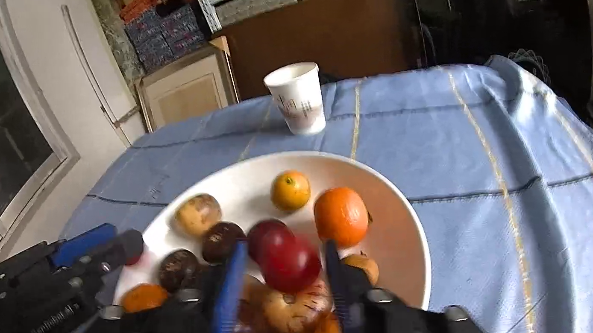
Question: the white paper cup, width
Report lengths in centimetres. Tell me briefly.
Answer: Looks like 6.1cm.

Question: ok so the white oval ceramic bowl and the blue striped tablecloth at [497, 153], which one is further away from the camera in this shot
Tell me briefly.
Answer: The blue striped tablecloth is more distant.

